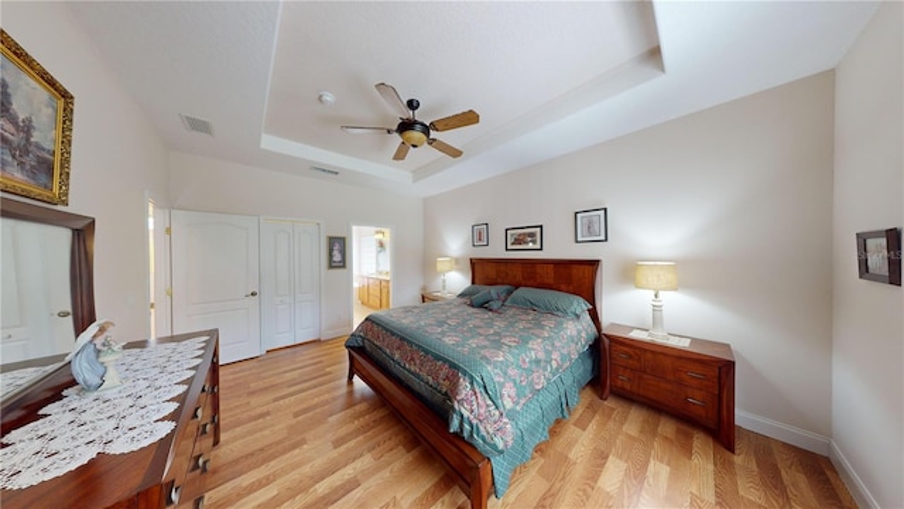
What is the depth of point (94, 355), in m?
1.07
